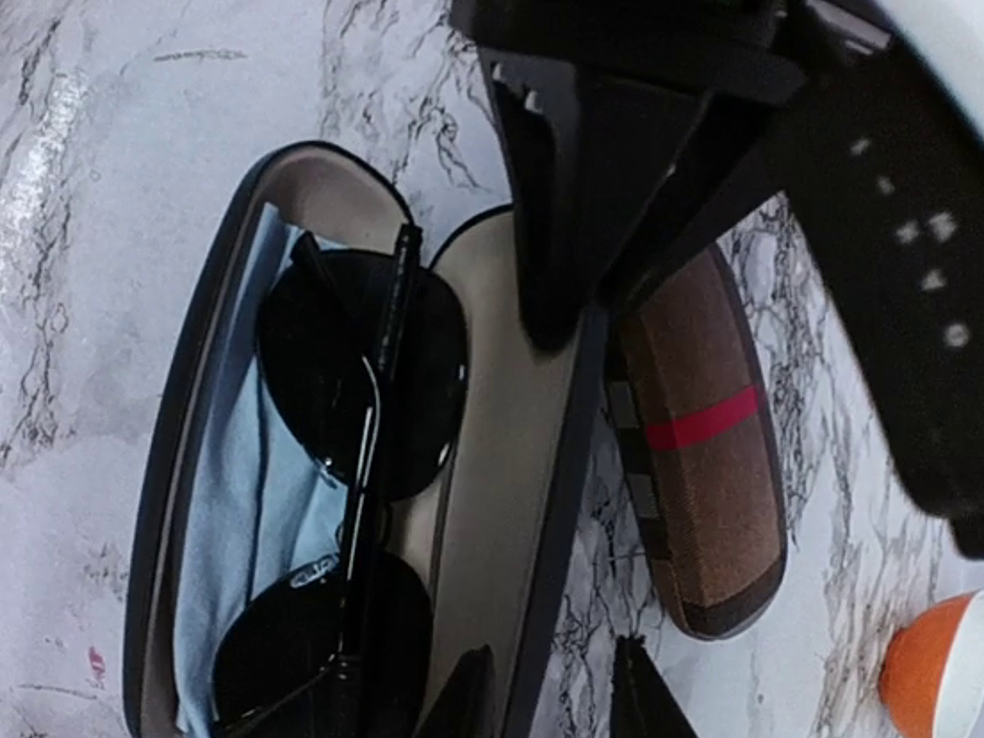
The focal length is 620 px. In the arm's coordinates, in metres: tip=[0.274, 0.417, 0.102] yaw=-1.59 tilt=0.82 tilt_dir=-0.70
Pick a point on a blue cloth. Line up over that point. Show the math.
Blue cloth: pixel (266, 510)
Spot straight below the gripper: (418, 606)
Error right in the image ≈ -0.035 m
Error up in the image ≈ 0.024 m
Image right, in the arm's axes = (cos(yaw), sin(yaw)) = (cos(-1.59), sin(-1.59)) = (-0.019, -1.000)
Image up, in the arm's axes = (-sin(yaw), cos(yaw)) = (1.000, -0.019)
Move = error right × image right + error up × image up = -0.035 × (-0.019, -1.000) + 0.024 × (1.000, -0.019) = (0.025, 0.035) m
Target = tip + move = (0.274, 0.417) + (0.025, 0.035) = (0.299, 0.452) m
Distance to move = √(0.025² + 0.035²) = 0.043 m
Lined up before moving (within 0.02 m)? 0.043 ≥ 0.02, so no
